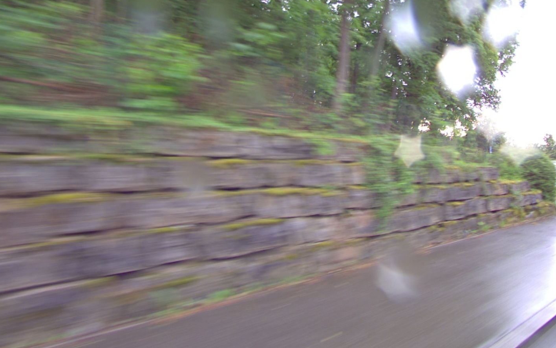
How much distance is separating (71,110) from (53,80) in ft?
2.95

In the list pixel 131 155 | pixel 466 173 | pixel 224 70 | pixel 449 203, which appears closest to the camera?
pixel 131 155

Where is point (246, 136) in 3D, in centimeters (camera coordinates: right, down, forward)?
(-38, -45, 486)

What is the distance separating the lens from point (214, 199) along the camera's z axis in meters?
4.39

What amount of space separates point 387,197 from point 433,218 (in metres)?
1.56

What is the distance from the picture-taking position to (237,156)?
484 centimetres

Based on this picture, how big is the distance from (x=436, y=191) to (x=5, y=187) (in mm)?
6628

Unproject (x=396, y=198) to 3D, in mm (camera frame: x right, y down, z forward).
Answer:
(1974, 387, 6367)

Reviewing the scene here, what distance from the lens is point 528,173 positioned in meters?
11.3

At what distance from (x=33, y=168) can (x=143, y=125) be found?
3.45 feet

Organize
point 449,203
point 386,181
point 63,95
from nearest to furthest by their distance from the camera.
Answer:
point 63,95 → point 386,181 → point 449,203

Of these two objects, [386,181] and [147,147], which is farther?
[386,181]

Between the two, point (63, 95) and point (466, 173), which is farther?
point (466, 173)

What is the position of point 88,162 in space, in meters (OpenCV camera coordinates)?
(-1.74, -0.11, 3.73)

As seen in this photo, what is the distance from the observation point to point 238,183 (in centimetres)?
468

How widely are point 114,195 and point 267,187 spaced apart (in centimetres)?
177

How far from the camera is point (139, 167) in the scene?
3962mm

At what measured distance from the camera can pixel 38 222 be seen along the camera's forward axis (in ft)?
11.2

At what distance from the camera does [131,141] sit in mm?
4015

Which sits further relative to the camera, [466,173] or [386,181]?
[466,173]

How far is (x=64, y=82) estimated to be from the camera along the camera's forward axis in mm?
5083

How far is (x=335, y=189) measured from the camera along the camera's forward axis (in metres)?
5.55

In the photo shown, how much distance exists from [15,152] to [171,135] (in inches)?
53.5
